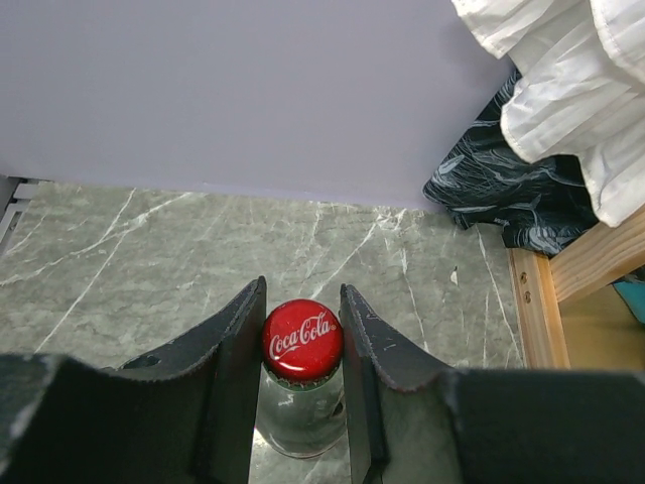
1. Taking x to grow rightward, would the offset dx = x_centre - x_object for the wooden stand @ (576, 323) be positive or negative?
Negative
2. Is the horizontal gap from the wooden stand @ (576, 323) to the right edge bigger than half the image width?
No
